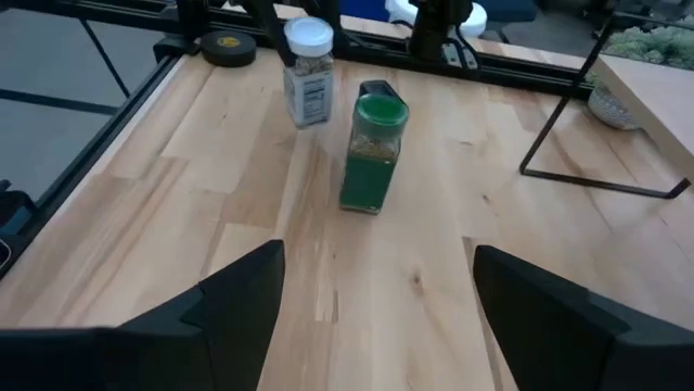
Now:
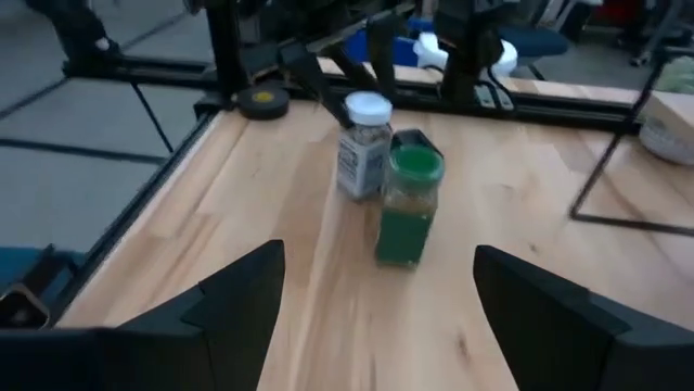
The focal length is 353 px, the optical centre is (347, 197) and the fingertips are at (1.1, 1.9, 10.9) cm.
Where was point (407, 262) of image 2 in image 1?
[370, 208]
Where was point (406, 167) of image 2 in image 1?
[371, 114]
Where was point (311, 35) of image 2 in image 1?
out of view
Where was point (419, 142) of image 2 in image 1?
[385, 92]
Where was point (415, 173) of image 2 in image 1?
[379, 119]
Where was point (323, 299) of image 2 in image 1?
[290, 239]
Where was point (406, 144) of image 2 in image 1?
[372, 93]
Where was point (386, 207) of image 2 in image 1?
[351, 152]
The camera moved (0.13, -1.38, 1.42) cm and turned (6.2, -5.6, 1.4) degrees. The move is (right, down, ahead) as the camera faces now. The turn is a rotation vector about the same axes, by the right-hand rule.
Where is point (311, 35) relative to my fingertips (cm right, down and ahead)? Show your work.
Match in image 1: out of view, so can't triangulate
Depth ≈ 31.3 cm
Right of the camera = (x - centre x) · depth / focal length = (311 - 347) · 31.3 / 353 = -3.2 cm
Down from the camera = (y - centre y) · depth / focal length = (35 - 197) · 31.3 / 353 = -14.4 cm
Offset = (right, down, depth) - fingertips = (-3.2, -14.4, 31.3) - (1.1, 1.9, 10.9) = (-4.3, -16.3, 20.4) cm
Between the fingers? no
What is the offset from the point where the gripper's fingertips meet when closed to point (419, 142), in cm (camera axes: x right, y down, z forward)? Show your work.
Match in image 1: (385, 92)
Lens distortion: small
With the camera's turn undone = (385, 92) rotated by (-6.2, 5.6, -1.4) degrees = (417, 130)
Shift in y = 130 - 142 = -12 px
Pixels from centre = 130 - 197 = -67 px
Depth = (focal length · move down - pixels from centre · move ahead) / shift = (353 · (-1.38) - (-67) · 1.42) / (-12) = (-487.14 - (-95.14)) / (-12) = -392 / (-12) = 32.7 cm
Right of the camera = (x - centre x) · depth / focal length = (419 - 347) · 32.7 / 353 = 6.7 cm
Down from the camera = (y - centre y) · depth / focal length = (142 - 197) · 32.7 / 353 = -5.1 cm
Offset = (right, down, depth) - fingertips = (6.7, -5.1, 32.7) - (1.1, 1.9, 10.9) = (5.6, -7.0, 21.8) cm
Between the fingers? no
